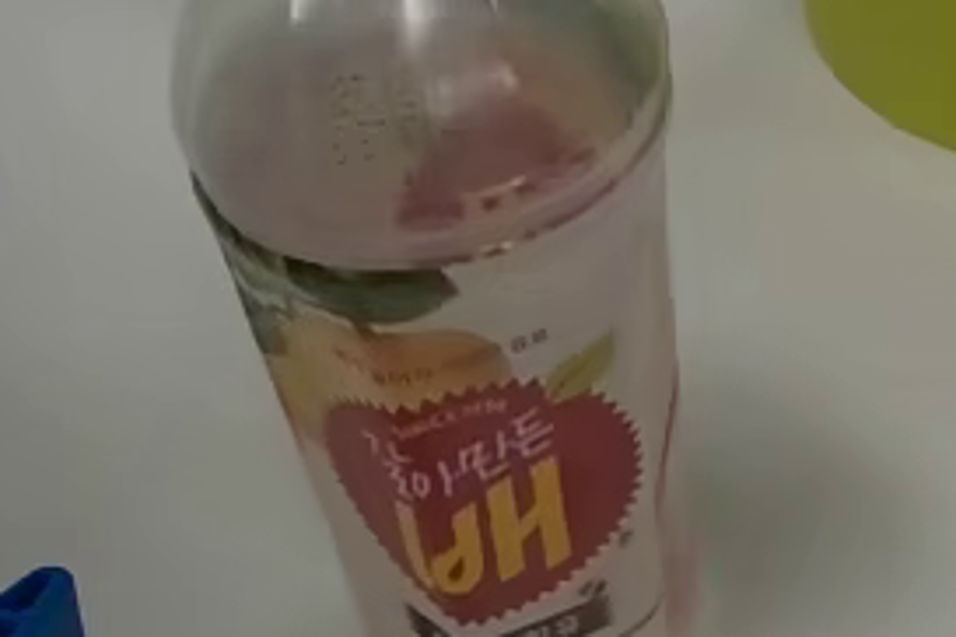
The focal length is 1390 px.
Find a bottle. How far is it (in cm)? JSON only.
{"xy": [425, 127], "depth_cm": 16.1}
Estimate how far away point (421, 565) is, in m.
0.218
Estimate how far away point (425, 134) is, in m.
0.162
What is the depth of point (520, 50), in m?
0.163
